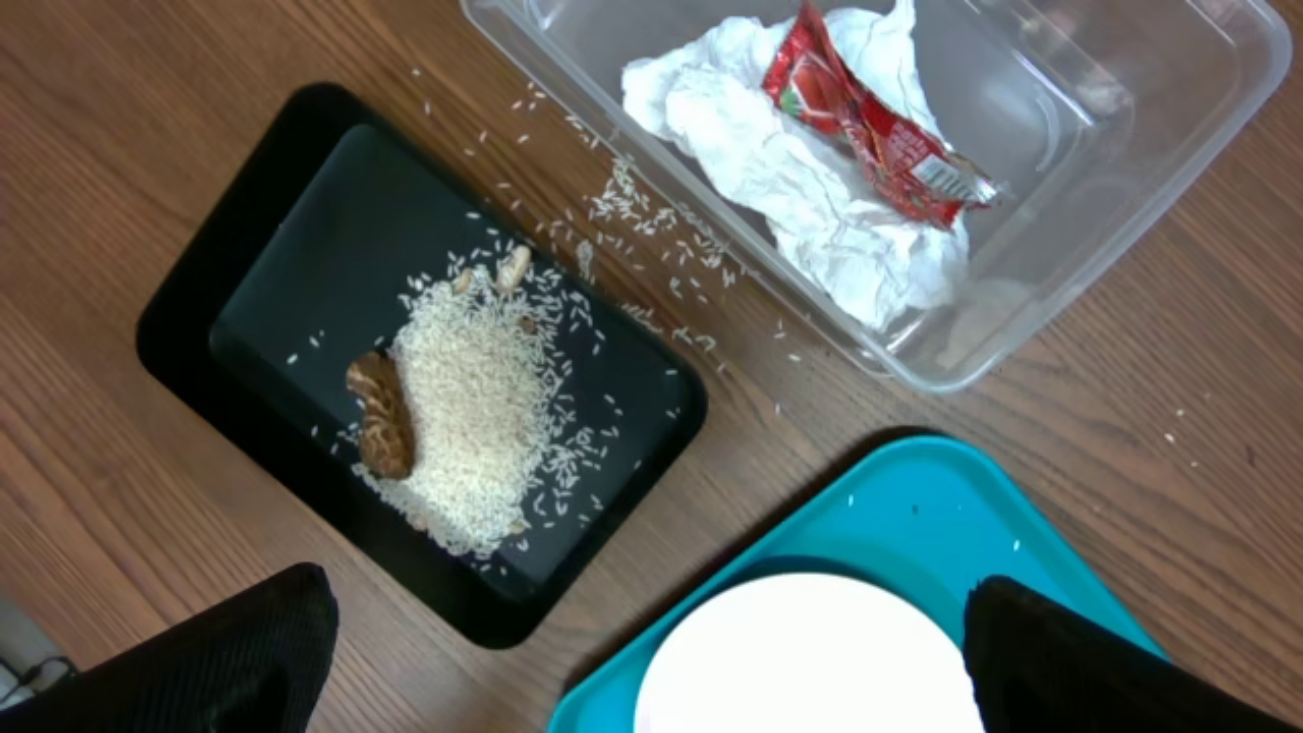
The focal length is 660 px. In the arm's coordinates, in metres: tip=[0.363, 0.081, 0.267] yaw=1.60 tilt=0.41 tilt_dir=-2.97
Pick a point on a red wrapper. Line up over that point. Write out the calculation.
Red wrapper: at (925, 180)
Where the gripper would land: (686, 409)
Offset right in the image ≈ 0.108 m
Offset up in the image ≈ 0.112 m
Image right, in the arm's axes = (cos(yaw), sin(yaw)) = (cos(1.60), sin(1.60)) = (-0.029, 1.000)
Image up, in the arm's axes = (-sin(yaw), cos(yaw)) = (-1.000, -0.029)
Move = offset right × image right + offset up × image up = 0.108 × (-0.029, 1.000) + 0.112 × (-1.000, -0.029) = (-0.115, 0.105) m
Target = tip + move = (0.363, 0.081) + (-0.115, 0.105) = (0.248, 0.186) m
Length of the move = √((-0.115)² + 0.105²) = 0.156 m
Lined up to begin with (within 0.02 m)? 0.156 ≥ 0.02, so no
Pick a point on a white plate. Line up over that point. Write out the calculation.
White plate: at (803, 652)
Where the gripper would land: (686, 409)
Offset right in the image ≈ 0.065 m
Offset up in the image ≈ -0.132 m
Image right, in the arm's axes = (cos(yaw), sin(yaw)) = (cos(1.60), sin(1.60)) = (-0.029, 1.000)
Image up, in the arm's axes = (-sin(yaw), cos(yaw)) = (-1.000, -0.029)
Move = offset right × image right + offset up × image up = 0.065 × (-0.029, 1.000) + (-0.132) × (-1.000, -0.029) = (0.130, 0.069) m
Target = tip + move = (0.363, 0.081) + (0.130, 0.069) = (0.493, 0.150) m
Length of the move = √(0.130² + 0.069²) = 0.147 m
Lined up to begin with (within 0.02 m)? 0.147 ≥ 0.02, so no
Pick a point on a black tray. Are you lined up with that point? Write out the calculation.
Black tray: at (336, 220)
Where the gripper would land: (686, 409)
Offset right in the image ≈ -0.200 m
Offset up in the image ≈ 0.105 m
Image right, in the arm's axes = (cos(yaw), sin(yaw)) = (cos(1.60), sin(1.60)) = (-0.029, 1.000)
Image up, in the arm's axes = (-sin(yaw), cos(yaw)) = (-1.000, -0.029)
Move = offset right × image right + offset up × image up = -0.200 × (-0.029, 1.000) + 0.105 × (-1.000, -0.029) = (-0.099, -0.203) m
Target = tip + move = (0.363, 0.081) + (-0.099, -0.203) = (0.264, -0.122) m
Length of the move = √((-0.099)² + (-0.203)²) = 0.226 m
Lined up (within 0.02 m)? 0.226 ≥ 0.02, so no
